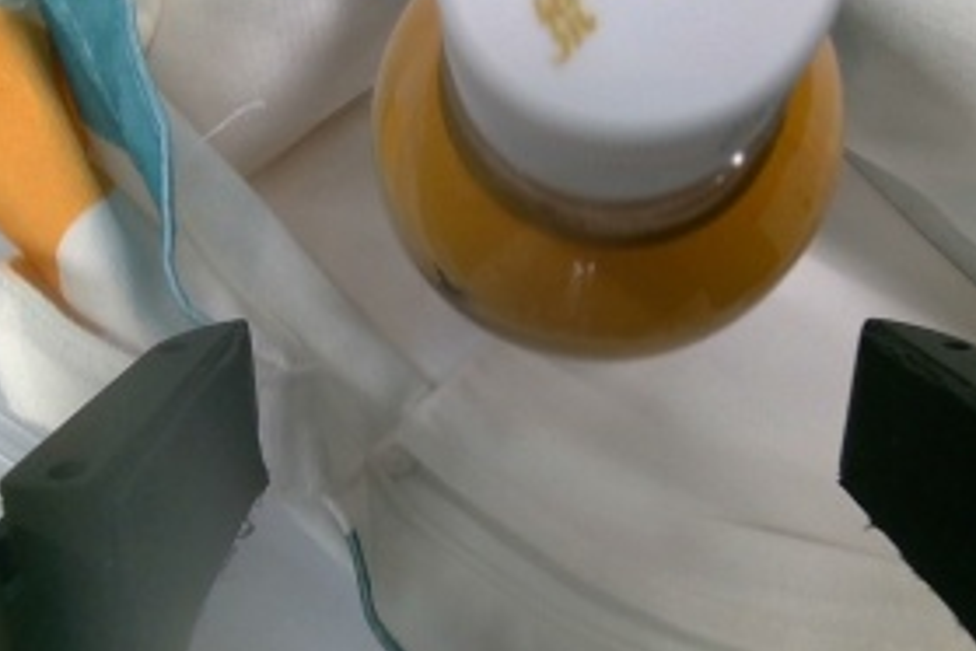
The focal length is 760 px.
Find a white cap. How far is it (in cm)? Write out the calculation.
Position in the image: (638, 8)
Endpoints: (446, 49), (813, 49)
Size in the image = 813 - 446 = 367 px
Physical size ≈ 2.6 cm
Depth = focal length * physical size / size in the image = 760 * 2.6 / 367 = 5.4 cm
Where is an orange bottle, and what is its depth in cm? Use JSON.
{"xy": [606, 96], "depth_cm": 5.4}
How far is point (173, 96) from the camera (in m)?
0.164
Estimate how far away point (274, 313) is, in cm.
16.8
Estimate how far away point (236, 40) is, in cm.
15.7
